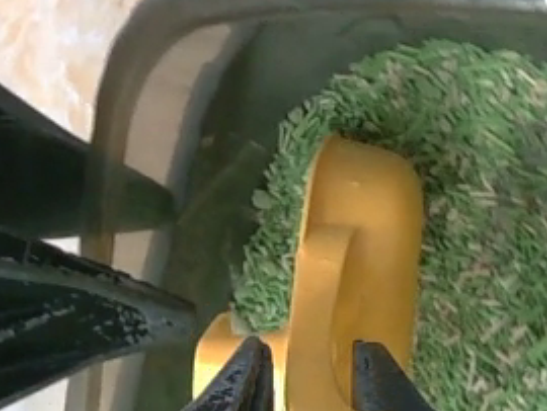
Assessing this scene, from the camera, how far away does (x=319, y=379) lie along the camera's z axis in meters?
0.15

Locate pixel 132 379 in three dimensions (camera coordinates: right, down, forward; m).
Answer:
(-0.044, 0.055, 0.252)

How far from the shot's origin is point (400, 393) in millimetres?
114

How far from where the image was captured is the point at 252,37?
0.802ft

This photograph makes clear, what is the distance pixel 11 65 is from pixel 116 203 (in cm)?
30.4

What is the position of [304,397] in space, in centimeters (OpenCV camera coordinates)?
(0.6, 3.7, 14.9)

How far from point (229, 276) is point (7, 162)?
0.09 metres

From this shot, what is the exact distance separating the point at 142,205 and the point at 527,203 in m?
0.12

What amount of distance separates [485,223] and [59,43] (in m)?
0.29

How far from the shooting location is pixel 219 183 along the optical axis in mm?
267

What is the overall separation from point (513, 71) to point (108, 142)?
122 millimetres

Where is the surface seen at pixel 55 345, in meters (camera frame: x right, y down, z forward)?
(-0.055, 0.036, 0.206)

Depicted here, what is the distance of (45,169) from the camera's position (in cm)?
23.4

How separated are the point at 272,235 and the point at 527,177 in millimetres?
91

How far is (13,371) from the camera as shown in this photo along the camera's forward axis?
0.20 metres

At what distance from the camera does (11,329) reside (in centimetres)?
19.6

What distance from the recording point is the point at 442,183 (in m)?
0.26

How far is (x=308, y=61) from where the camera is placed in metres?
0.26
